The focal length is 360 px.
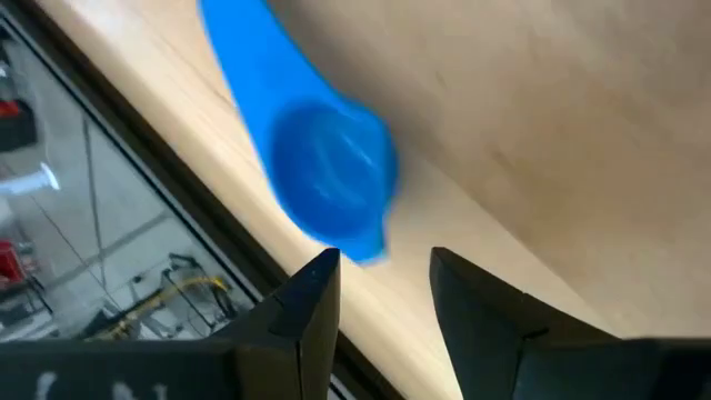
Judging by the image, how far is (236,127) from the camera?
0.17 metres

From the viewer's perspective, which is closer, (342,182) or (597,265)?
(597,265)

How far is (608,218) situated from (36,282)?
511.3 centimetres

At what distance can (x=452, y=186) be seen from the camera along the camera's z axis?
114 millimetres

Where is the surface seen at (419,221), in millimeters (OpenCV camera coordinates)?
(22, 6, 128)

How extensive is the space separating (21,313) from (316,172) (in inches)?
194.33

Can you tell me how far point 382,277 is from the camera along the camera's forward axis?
0.15 meters

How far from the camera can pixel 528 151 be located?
9.6 centimetres

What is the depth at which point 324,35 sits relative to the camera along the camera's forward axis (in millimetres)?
117

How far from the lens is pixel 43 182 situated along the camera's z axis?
3383mm

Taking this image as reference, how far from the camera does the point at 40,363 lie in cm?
3.5

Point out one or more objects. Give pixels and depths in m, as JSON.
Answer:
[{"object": "cup", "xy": [323, 167], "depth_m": 0.135}]

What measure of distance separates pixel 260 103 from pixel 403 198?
0.197 ft

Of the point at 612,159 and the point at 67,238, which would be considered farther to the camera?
the point at 67,238

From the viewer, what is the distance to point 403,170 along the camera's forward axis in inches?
4.81

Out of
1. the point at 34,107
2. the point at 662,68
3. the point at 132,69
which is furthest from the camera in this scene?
the point at 34,107

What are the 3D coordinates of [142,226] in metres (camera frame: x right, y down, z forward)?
(-1.516, 0.159, 2.515)

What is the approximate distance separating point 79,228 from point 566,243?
168.33 inches
